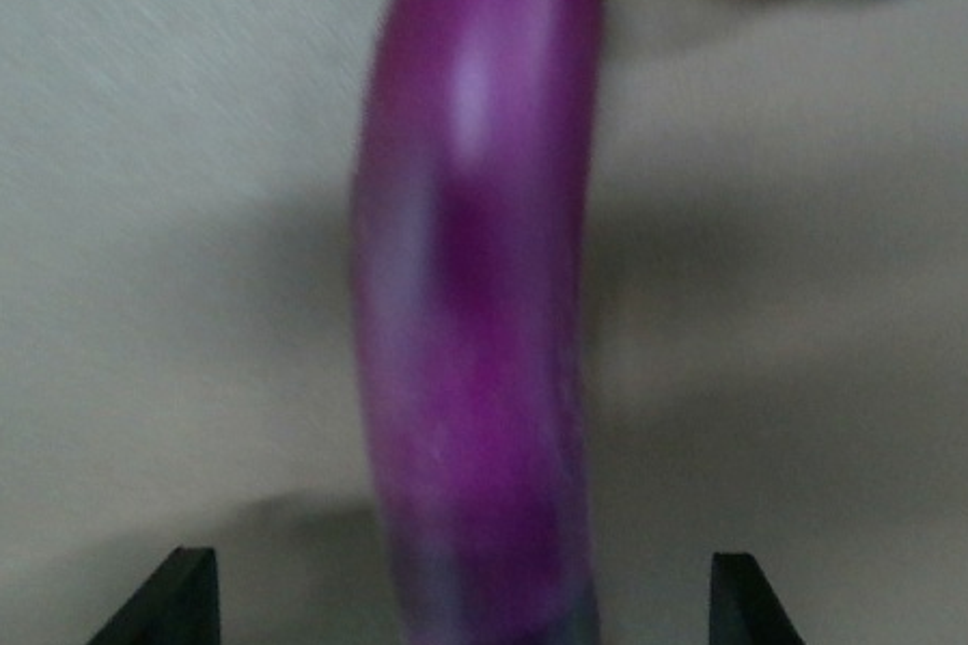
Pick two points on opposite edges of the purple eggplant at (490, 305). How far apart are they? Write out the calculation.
Physical size ≈ 3.6 cm
Edge pixels: (355, 307), (575, 304)
Apparent size = √((575 - 355)² + (307 - 304)²) = 220 px
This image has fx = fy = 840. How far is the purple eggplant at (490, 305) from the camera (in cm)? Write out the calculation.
Depth = focal length × physical size / apparent size = 840 × 3.6 / 220 = 13.7 cm
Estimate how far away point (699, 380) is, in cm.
17.0
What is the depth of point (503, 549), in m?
0.14
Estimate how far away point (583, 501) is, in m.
0.15
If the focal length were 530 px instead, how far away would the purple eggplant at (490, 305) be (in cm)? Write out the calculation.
Depth = focal length × physical size / apparent size = 530 × 3.6 / 220 = 8.7 cm
